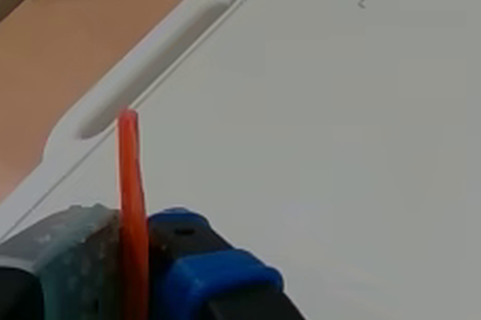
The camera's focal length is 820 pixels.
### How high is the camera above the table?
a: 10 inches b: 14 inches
a: 10 inches

